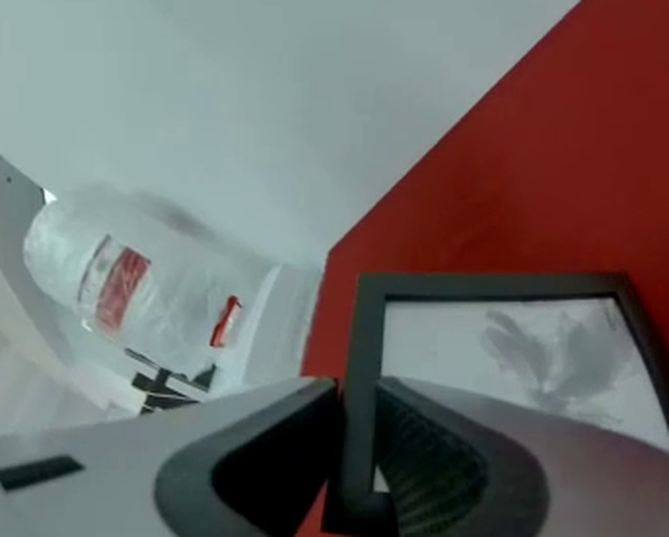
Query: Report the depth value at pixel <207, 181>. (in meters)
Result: around 0.579 m
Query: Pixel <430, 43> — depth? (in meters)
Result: around 0.322 m
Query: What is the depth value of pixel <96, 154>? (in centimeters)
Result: around 57.9 cm
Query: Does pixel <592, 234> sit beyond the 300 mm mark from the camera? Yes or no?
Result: no
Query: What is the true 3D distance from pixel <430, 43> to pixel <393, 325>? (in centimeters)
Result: around 39.5 cm
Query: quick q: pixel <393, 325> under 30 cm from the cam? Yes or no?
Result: yes
